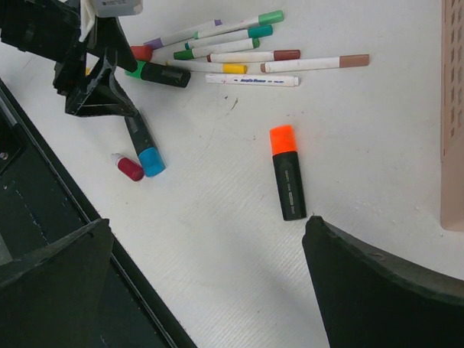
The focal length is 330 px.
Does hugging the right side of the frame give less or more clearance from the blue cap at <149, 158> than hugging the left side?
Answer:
more
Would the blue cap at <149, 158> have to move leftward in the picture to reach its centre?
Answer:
no
